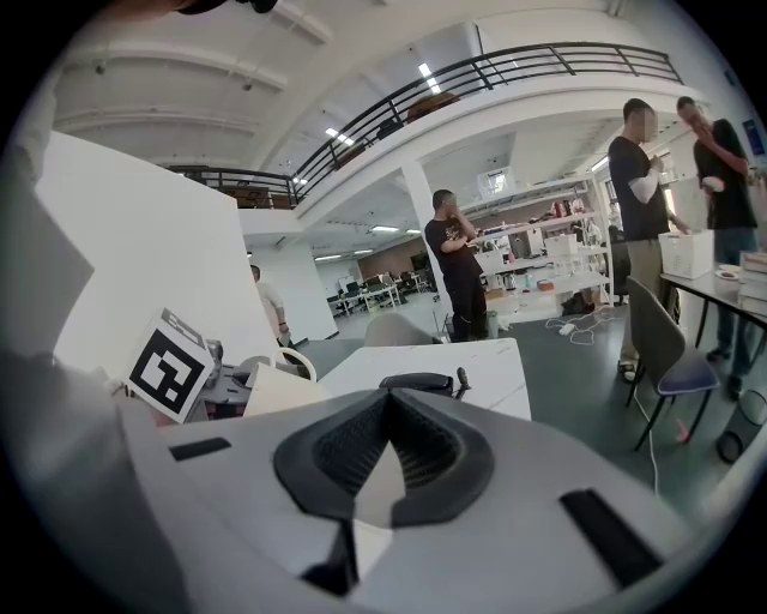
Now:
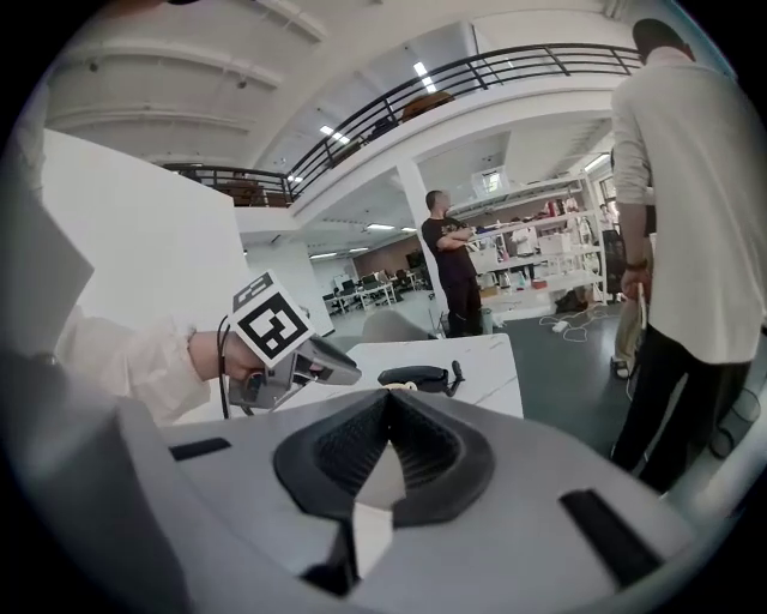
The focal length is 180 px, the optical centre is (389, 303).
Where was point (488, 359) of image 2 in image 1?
[494, 365]
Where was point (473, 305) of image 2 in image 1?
[478, 307]
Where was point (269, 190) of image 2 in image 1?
[274, 191]
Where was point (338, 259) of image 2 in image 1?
[343, 261]
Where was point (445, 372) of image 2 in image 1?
[449, 379]
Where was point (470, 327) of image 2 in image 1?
[475, 330]
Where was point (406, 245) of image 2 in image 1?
[411, 247]
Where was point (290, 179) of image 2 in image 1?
[295, 181]
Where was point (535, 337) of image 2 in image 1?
[541, 340]
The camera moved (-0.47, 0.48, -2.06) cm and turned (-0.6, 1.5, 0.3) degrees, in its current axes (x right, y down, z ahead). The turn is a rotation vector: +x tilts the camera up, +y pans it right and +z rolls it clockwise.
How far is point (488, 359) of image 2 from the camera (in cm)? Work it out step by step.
In image 1: (494, 365)
Lens distortion: too large to triangulate
Estimated depth ≈ 49.0 cm
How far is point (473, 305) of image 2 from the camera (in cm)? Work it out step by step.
In image 1: (478, 307)
Lens distortion: small
Without the rotation = (478, 307) rotated by (0.6, -1.5, -0.3) degrees = (472, 305)
Disparity in x = 472 − 473 = -1 px, too small to triangulate
Estimated depth ≈ 166.9 cm
